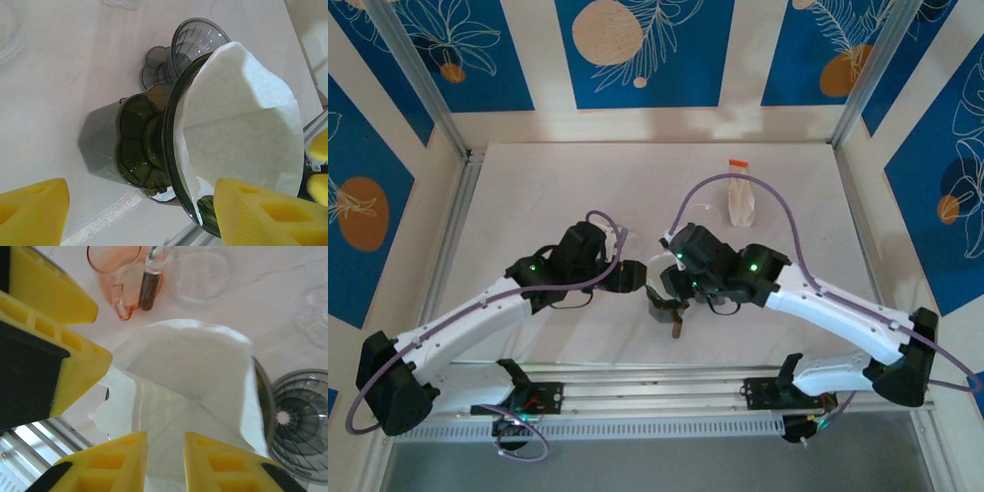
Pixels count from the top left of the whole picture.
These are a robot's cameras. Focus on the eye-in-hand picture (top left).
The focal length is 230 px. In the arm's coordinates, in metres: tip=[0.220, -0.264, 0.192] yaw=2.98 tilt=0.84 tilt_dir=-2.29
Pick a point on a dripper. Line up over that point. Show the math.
Dripper: at (144, 139)
Where the gripper would land: (55, 172)
Error right in the picture ~ 0.045 m
Error up in the picture ~ 0.028 m
Picture right, in the arm's axes = (cos(yaw), sin(yaw)) = (cos(2.98), sin(2.98)) = (-0.987, 0.161)
Picture up, in the arm's axes = (-sin(yaw), cos(yaw)) = (-0.161, -0.987)
Move = error right * picture right + error up * picture up = 0.045 * (-0.987, 0.161) + 0.028 * (-0.161, -0.987) = (-0.049, -0.020) m
Target = tip + move = (0.220, -0.264) + (-0.049, -0.020) = (0.171, -0.284) m
Length of the move = sqrt((-0.049)**2 + (-0.020)**2) = 0.053 m
Lined up already (within 0.02 m)? 0.053 >= 0.02, so no
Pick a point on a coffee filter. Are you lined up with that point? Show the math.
Coffee filter: at (239, 121)
Where the gripper would land: (55, 172)
Error right in the picture ~ 0.087 m
Error up in the picture ~ 0.037 m
Picture right, in the arm's axes = (cos(yaw), sin(yaw)) = (cos(2.98), sin(2.98)) = (-0.987, 0.161)
Picture up, in the arm's axes = (-sin(yaw), cos(yaw)) = (-0.161, -0.987)
Move = error right * picture right + error up * picture up = 0.087 * (-0.987, 0.161) + 0.037 * (-0.161, -0.987) = (-0.092, -0.023) m
Target = tip + move = (0.220, -0.264) + (-0.092, -0.023) = (0.128, -0.287) m
Length of the move = sqrt((-0.092)**2 + (-0.023)**2) = 0.095 m
Lined up (within 0.02 m)? 0.095 >= 0.02, so no
